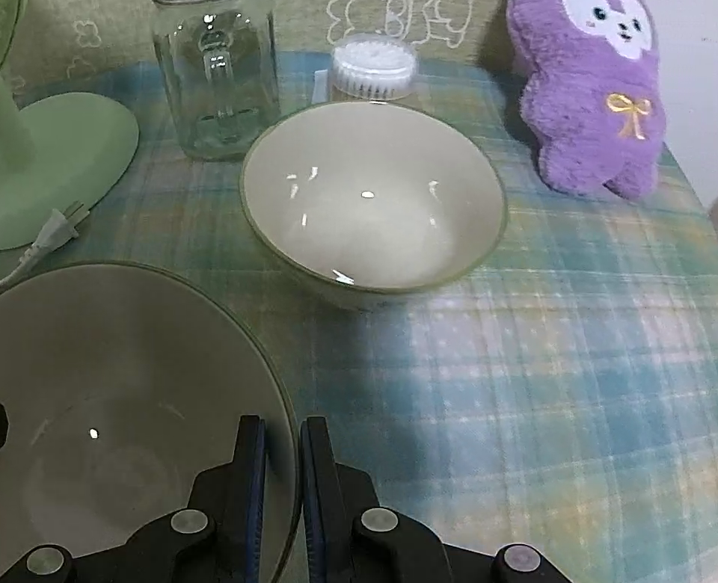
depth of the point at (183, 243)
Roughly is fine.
0.27 meters
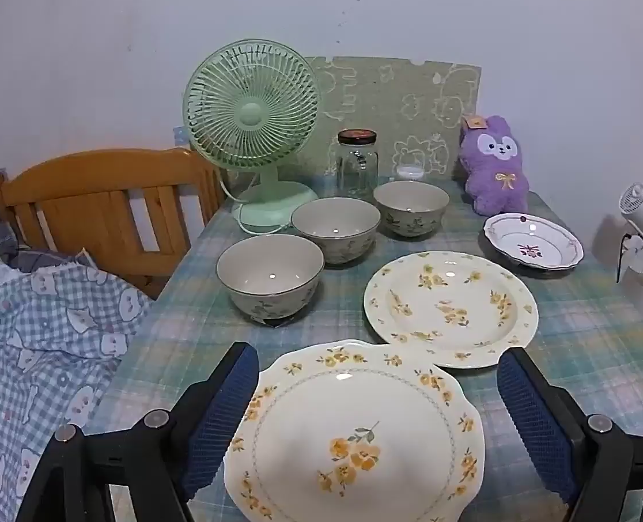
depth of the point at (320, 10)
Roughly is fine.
0.58 meters
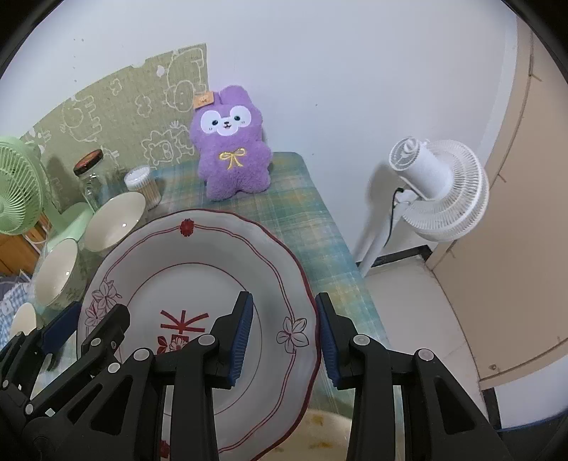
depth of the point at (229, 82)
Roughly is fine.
0.34 meters
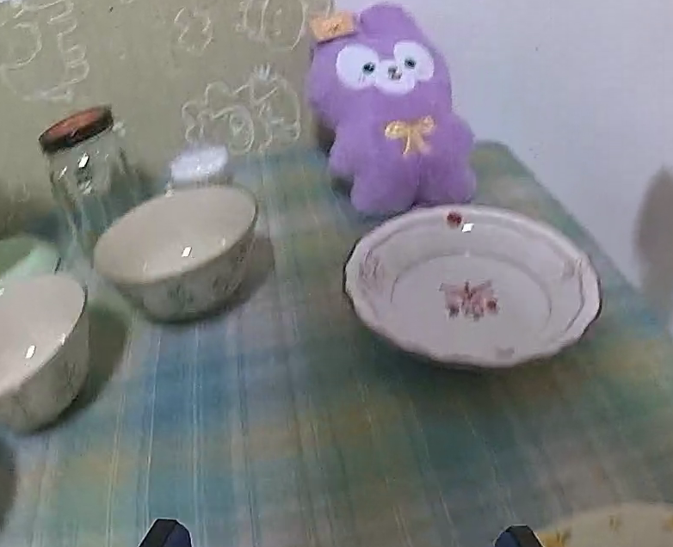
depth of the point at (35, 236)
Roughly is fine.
0.53 meters
